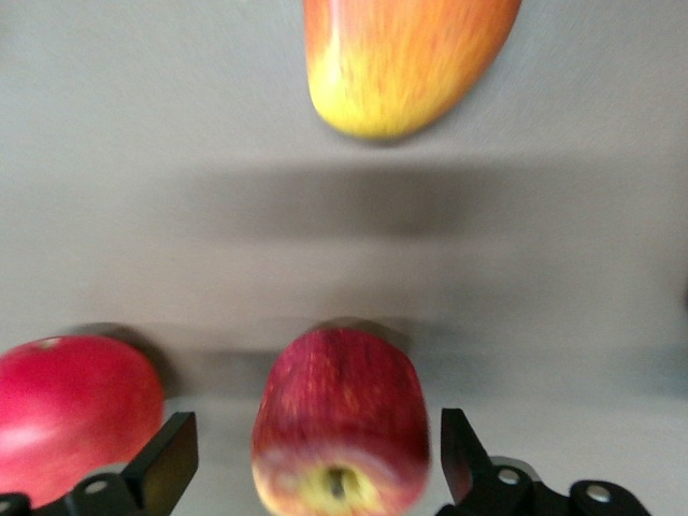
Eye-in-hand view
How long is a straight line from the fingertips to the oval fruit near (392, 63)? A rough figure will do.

Measured from the fingertips, the oval fruit near (392, 63) is 13 centimetres away.

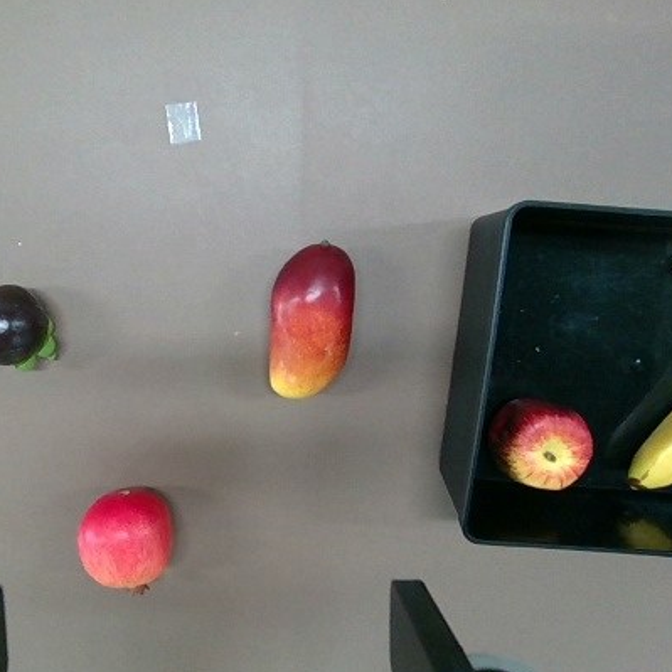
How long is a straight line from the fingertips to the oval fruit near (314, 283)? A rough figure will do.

Measured from the fingertips, the oval fruit near (314, 283) is 34 centimetres away.

